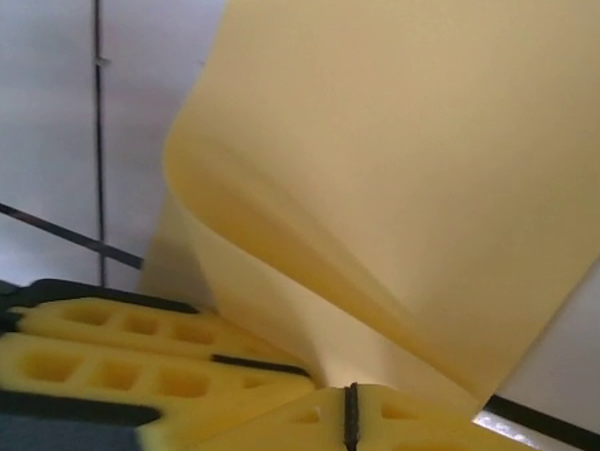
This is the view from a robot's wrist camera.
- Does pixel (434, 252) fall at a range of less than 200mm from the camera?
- Yes.
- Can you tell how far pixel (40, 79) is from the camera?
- 7.0in, roughly.
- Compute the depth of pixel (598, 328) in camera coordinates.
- The depth is 3.2in.
